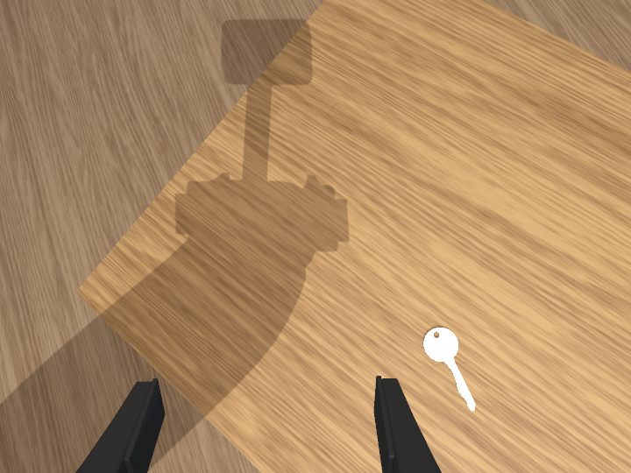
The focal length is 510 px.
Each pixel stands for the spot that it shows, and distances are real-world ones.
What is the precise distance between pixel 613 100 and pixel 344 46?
20.1cm

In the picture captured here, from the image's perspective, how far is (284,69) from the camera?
1.357ft

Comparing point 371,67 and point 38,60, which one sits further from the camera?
point 38,60

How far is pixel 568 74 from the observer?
1.210ft

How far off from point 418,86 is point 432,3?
0.244ft

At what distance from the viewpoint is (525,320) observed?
1.075 ft

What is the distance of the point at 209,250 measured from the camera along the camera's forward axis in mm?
381

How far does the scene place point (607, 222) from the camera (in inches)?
13.20

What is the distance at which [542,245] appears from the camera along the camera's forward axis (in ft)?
1.111

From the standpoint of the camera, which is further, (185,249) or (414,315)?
(185,249)

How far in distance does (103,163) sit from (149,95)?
0.225 feet

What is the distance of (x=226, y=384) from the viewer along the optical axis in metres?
0.351

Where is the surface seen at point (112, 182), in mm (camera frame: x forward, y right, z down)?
(414, -164, -44)

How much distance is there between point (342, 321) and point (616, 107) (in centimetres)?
24.2

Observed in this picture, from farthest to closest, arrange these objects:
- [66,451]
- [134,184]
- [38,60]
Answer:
[38,60]
[134,184]
[66,451]

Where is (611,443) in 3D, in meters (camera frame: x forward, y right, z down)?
(0.300, 0.174, 0.122)

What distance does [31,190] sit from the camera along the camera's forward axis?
426mm
